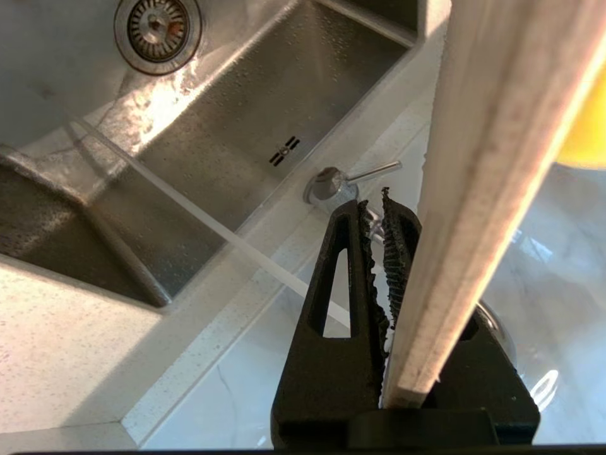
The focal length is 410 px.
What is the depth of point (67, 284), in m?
0.343
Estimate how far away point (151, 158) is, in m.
0.569
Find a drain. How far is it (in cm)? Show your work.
Position in the image: (156, 24)
Edges: (115, 37), (199, 37)
Span in pixels = 199 - 115 = 84 px
Actual span ≈ 10.9 cm
Distance = focal length · actual span / span in pixels = 410 · 10.9 / 84 = 53.2 cm
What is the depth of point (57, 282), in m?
0.333
